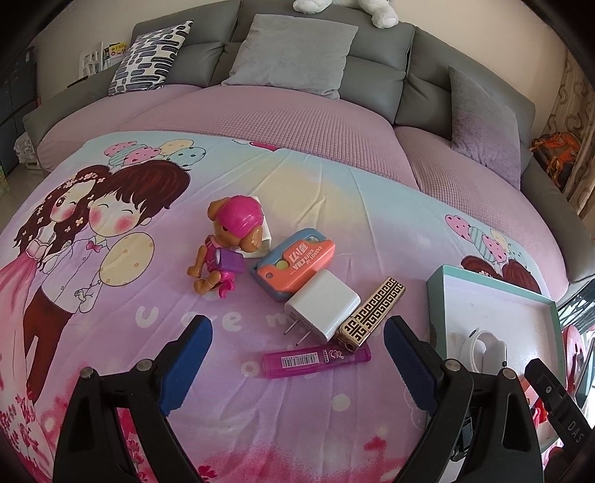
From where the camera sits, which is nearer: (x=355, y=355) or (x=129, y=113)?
(x=355, y=355)

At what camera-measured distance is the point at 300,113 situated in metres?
0.454

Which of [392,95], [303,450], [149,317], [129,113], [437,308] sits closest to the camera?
[303,450]

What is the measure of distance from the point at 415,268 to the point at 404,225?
0.064 m

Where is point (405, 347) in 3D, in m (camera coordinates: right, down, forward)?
(0.048, 0.040, 0.086)

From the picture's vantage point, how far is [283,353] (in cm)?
15.0

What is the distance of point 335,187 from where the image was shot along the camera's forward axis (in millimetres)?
280

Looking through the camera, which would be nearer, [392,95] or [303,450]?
[303,450]

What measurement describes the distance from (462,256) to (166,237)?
35.0 centimetres

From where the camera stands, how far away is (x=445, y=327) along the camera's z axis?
14.9 centimetres

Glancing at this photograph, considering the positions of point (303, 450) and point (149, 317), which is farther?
point (149, 317)

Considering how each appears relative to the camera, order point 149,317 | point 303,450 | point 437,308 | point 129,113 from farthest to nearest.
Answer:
point 129,113 → point 437,308 → point 149,317 → point 303,450

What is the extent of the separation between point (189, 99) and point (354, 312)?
2.224ft

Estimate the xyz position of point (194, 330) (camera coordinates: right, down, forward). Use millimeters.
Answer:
(-46, 34, 92)

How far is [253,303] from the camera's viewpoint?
0.580 feet

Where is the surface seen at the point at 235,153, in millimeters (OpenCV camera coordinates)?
(-88, -148, 299)

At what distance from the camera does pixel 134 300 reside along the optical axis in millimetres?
155

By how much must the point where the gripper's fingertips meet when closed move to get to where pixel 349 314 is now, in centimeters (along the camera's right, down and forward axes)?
(3.9, 0.8, 3.1)

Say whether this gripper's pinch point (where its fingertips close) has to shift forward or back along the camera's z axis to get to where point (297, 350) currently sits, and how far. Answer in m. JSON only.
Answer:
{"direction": "forward", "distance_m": 0.024}

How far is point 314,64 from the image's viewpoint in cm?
54.6

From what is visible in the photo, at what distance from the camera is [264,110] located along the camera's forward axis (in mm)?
438

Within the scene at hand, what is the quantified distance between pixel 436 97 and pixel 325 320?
3.092 feet

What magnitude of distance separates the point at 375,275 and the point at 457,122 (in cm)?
76.0

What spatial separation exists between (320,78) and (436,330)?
0.757 meters

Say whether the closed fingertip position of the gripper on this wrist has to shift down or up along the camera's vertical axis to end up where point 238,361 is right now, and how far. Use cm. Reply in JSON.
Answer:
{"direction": "down", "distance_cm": 4.0}

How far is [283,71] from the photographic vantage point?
55.6 cm

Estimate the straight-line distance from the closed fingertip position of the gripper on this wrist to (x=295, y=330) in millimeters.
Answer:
44
